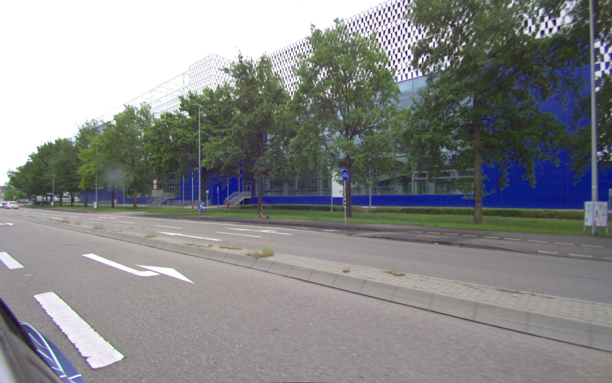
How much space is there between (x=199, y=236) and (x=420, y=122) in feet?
39.2

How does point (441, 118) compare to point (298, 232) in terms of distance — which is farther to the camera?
point (441, 118)

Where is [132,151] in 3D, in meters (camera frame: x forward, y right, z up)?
(50.37, -26.72, 5.95)

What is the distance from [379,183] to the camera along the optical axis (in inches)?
1015

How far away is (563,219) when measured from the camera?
20.9m

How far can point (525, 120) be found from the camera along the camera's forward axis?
55.1 feet

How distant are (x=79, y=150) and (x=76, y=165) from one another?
3448 mm

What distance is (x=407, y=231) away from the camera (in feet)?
47.7

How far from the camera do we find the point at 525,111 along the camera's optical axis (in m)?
15.4

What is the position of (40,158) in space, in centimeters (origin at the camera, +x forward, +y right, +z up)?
(7512, -6171, 737)

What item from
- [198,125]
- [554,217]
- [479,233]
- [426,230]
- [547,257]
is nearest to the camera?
[547,257]

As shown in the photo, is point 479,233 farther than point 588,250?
Yes

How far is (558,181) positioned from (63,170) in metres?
79.5

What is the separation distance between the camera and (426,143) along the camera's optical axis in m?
18.2

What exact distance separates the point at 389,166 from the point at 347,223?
346 inches

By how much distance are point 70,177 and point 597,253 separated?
7707cm

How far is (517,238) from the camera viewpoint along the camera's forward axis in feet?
38.2

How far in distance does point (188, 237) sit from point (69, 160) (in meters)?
65.7

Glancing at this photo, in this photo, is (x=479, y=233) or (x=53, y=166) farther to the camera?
(x=53, y=166)

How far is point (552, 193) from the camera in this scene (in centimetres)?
3252

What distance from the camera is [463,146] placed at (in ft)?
70.4

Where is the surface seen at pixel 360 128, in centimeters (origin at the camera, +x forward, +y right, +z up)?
(2623, 491, 494)

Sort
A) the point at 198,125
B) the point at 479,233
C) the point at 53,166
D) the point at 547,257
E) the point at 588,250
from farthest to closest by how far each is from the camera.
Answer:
the point at 53,166
the point at 198,125
the point at 479,233
the point at 588,250
the point at 547,257
